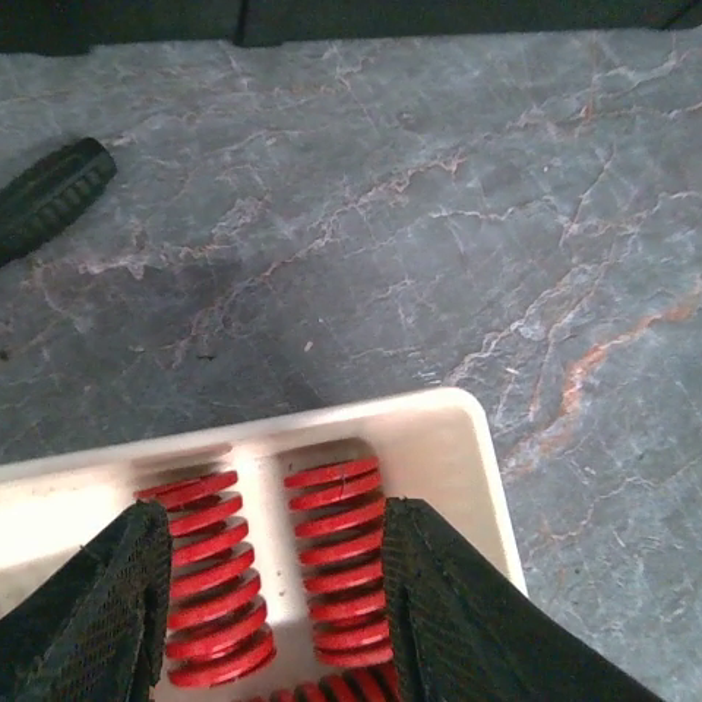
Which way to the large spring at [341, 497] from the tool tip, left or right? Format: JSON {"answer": "right"}
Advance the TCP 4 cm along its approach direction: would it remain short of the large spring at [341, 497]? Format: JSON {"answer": true}
